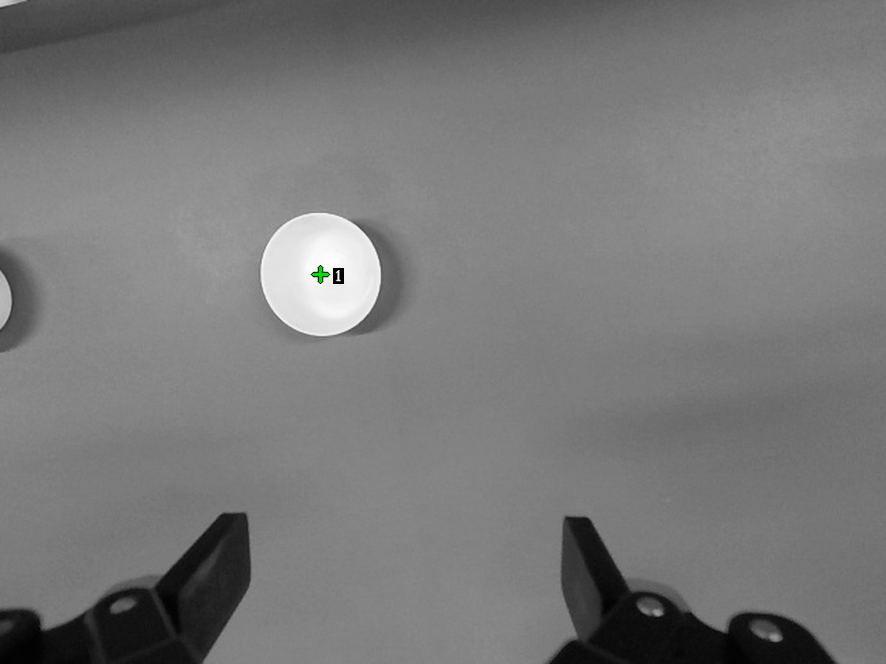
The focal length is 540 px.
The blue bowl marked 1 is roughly 12 cm across.
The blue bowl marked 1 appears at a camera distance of 56 cm.
